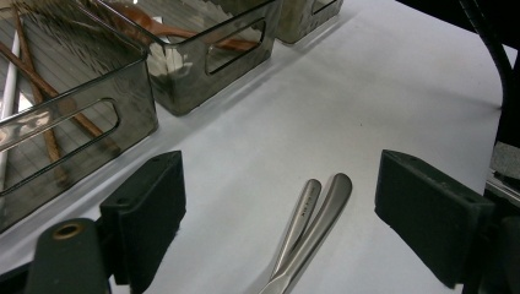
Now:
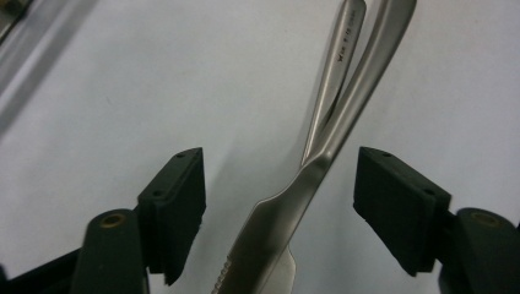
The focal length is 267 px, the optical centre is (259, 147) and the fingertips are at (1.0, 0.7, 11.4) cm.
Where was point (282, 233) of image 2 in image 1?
out of view
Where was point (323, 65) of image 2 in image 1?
[291, 217]
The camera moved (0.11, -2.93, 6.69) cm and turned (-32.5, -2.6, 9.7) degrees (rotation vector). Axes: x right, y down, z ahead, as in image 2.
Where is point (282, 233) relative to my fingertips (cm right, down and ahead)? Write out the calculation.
In image 1: out of view, so can't triangulate
Estimated depth ~ 12.0 cm
Right of the camera = (x - centre x) * depth / focal length = (282 - 259) * 12.0 / 267 = 1.0 cm
Down from the camera = (y - centre y) * depth / focal length = (233 - 147) * 12.0 / 267 = 3.9 cm
Offset = (right, down, depth) - fingertips = (1.0, 3.9, 12.0) - (1.0, 0.7, 11.4) = (0.0, 3.2, 0.6) cm
Between the fingers? no
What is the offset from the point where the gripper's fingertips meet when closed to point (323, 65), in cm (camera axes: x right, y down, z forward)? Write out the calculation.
In image 1: (291, 217)
Lens distortion: small
Without the rotation = (291, 217) rotated by (32.5, 2.6, -9.7) degrees = (303, 54)
Disparity in x = 303 - 323 = -20 px
Pixels from centre = 303 - 259 = 44 px
Depth = (focal length * move right - pixels from centre * move ahead) / disparity = (267 * 0.11 - 44 * 6.69) / (-20) = (29.37 - 294.36) / (-20) = -264.99 / (-20) = 13.2 cm
Right of the camera = (x - centre x) * depth / focal length = (323 - 259) * 13.2 / 267 = 3.2 cm
Down from the camera = (y - centre y) * depth / focal length = (65 - 147) * 13.2 / 267 = -4.1 cm
Offset = (right, down, depth) - fingertips = (3.2, -4.1, 13.2) - (1.0, 0.7, 11.4) = (2.2, -4.8, 1.8) cm
Between the fingers? no
